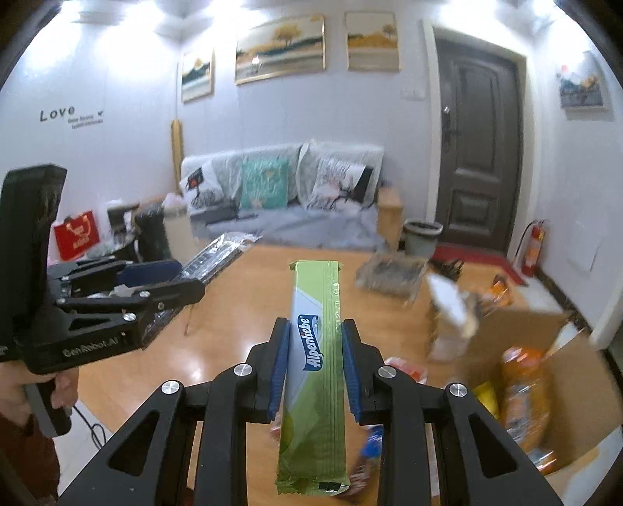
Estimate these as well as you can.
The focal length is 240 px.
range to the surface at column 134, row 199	159.6 centimetres
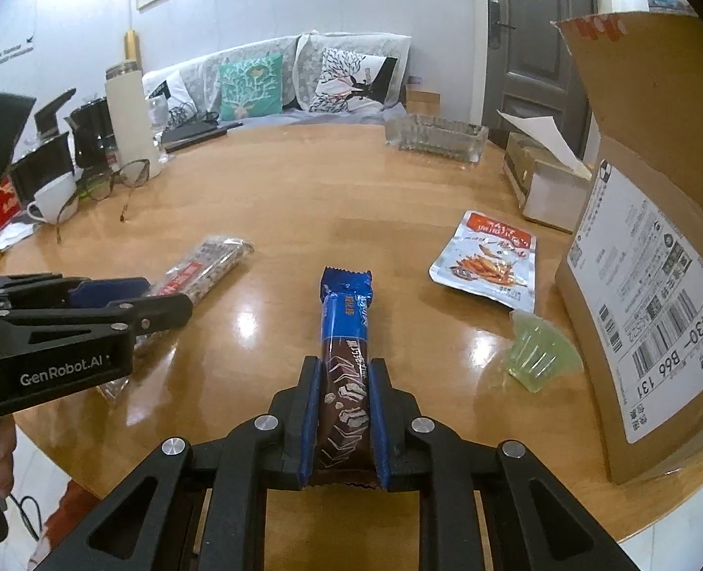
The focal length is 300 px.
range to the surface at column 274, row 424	7.6 centimetres
